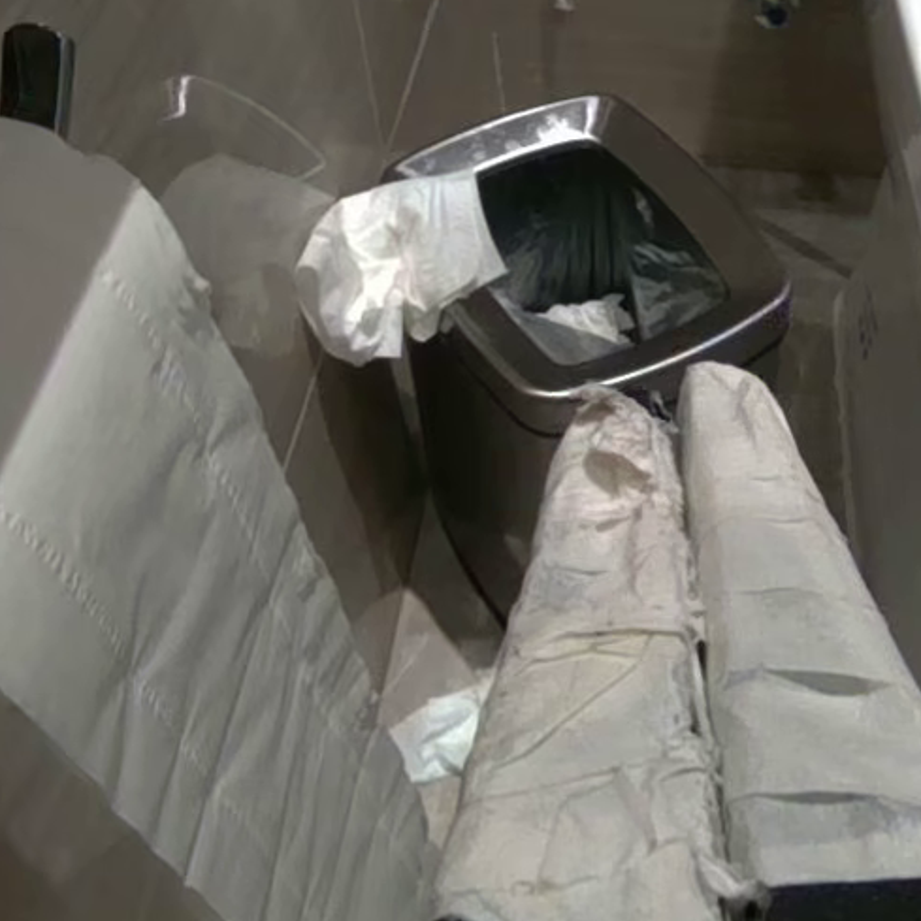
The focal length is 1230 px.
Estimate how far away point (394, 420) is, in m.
0.850
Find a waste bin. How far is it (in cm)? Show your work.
Position in the image: (639, 292)
Edges: (418, 416), (699, 166)
Size in pixels = √((699 − 418)² + (416 − 166)²) = 376 px
Physical size ≈ 22.4 cm
Depth = focal length × physical size / size in pixels = 1230 × 22.4 / 376 = 73.3 cm
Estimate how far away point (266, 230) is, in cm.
58.6
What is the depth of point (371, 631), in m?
0.841
